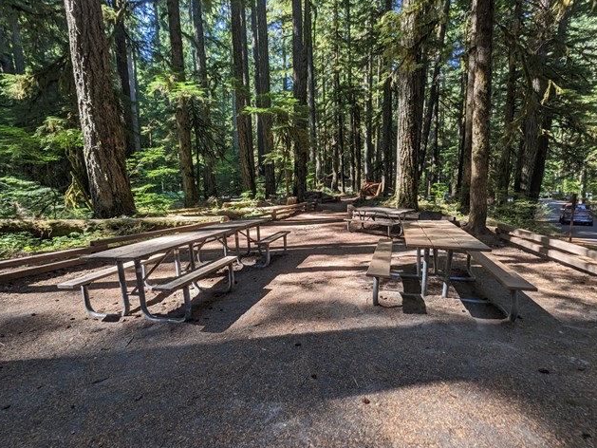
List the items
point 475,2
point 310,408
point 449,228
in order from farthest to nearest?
point 475,2 > point 449,228 > point 310,408

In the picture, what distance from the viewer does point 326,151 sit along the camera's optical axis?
3268 centimetres

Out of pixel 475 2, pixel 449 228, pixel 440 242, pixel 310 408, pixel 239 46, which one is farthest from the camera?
pixel 239 46

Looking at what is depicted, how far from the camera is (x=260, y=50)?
16.9m

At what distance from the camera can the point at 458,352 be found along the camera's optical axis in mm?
2793

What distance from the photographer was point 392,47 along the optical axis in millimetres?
8495

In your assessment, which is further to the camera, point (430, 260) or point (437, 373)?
point (430, 260)

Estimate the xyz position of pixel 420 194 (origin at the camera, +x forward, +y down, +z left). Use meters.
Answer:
(19.55, -1.99, -8.16)

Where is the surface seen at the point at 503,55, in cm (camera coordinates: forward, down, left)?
(1339, -768, -935)

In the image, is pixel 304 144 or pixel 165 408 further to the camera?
pixel 304 144

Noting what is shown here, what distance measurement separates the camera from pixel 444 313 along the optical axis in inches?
144

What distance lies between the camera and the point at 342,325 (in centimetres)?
341

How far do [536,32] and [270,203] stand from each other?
11.2 metres

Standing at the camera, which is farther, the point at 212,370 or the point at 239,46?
the point at 239,46

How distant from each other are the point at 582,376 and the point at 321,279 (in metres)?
3.33

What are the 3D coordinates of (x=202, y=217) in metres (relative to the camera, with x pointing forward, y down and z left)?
(8.63, -0.18, 2.79)

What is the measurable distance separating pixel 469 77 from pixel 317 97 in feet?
80.3

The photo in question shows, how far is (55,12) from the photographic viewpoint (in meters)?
10.0

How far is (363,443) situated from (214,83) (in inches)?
698

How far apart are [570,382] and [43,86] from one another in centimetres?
1405

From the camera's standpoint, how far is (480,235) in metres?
7.55

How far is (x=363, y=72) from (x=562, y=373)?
25.6 metres

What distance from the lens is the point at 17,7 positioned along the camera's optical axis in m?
9.27
